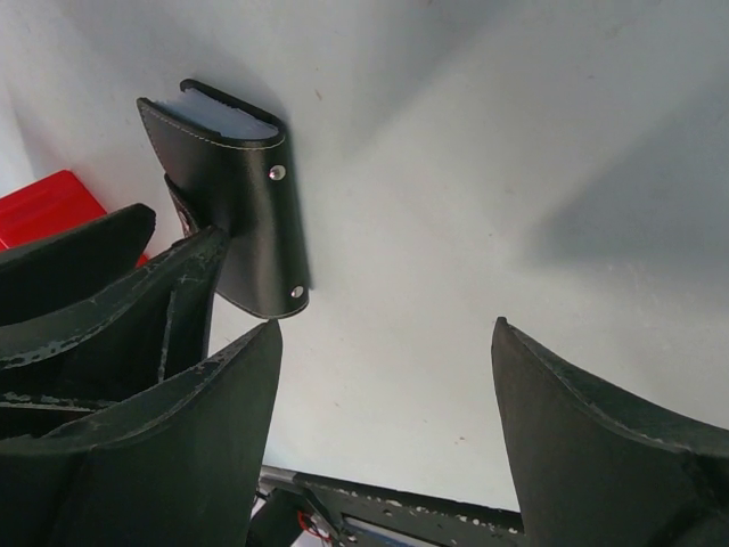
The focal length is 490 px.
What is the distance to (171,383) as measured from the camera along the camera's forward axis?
0.318ft

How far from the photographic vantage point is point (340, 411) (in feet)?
1.170

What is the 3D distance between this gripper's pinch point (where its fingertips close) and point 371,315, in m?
0.095

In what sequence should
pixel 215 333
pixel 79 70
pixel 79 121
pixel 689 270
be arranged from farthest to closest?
pixel 215 333, pixel 79 121, pixel 79 70, pixel 689 270

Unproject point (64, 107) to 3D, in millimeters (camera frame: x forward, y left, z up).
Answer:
(365, 217, 120)

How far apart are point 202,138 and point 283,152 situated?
3.2 cm

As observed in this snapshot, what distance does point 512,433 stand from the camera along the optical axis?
0.400 feet

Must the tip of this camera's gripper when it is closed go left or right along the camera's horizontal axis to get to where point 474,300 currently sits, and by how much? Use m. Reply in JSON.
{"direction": "right", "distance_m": 0.036}

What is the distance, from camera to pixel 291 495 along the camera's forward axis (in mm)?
611

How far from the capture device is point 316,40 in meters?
0.162

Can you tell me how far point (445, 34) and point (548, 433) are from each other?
0.103 metres

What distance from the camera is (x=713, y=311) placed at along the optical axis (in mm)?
123

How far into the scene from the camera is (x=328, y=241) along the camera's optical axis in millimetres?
230

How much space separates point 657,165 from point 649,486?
8.3 centimetres

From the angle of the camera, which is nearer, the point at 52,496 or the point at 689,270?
the point at 52,496

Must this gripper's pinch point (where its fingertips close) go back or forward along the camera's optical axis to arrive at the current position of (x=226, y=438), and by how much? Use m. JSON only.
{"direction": "back", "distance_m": 0.051}

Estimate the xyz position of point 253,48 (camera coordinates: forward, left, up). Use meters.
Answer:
(0.185, 0.041, 0.084)

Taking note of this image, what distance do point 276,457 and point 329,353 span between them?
0.353 metres

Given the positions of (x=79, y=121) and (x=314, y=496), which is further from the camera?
(x=314, y=496)

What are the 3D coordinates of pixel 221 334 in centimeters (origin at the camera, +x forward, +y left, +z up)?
(44.2, 12.6, -5.4)

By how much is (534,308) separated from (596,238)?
0.039 m

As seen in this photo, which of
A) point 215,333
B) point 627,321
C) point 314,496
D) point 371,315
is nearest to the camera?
point 627,321

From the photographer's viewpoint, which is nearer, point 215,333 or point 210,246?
point 210,246

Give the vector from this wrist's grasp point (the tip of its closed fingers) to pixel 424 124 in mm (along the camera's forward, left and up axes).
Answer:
(3, -12, 63)

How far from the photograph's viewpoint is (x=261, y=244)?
22.7cm

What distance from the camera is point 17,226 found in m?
0.415

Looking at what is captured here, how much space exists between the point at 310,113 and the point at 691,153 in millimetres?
128
